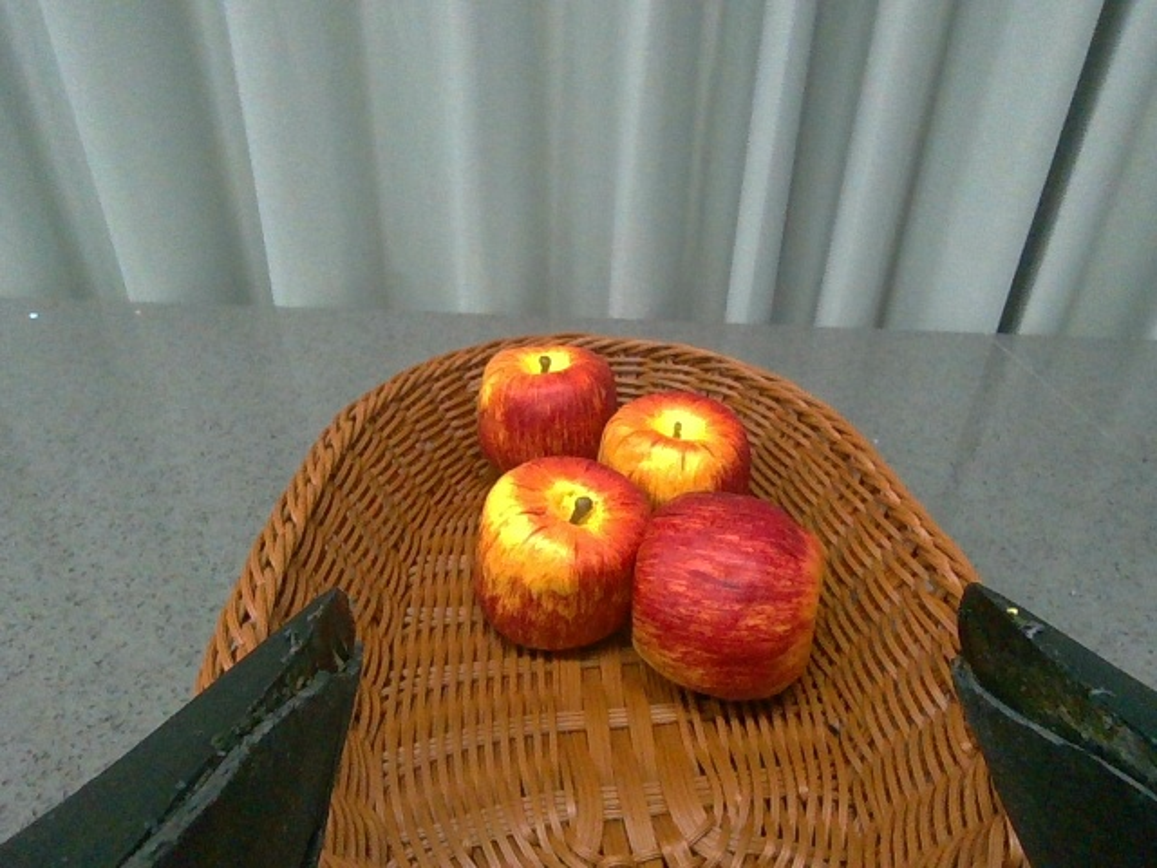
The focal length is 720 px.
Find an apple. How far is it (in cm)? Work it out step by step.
Location: (729, 574)
Opposite edges: (708, 692), (741, 496)
Size in the image = √((741 - 708)² + (692 - 496)²) = 199 px
Actual size ≈ 6.6 cm
Distance = focal length × actual size / size in the image = 720 × 6.6 / 199 = 23.9 cm
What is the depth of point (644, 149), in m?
0.571
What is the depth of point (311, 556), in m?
0.257
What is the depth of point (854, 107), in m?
0.568
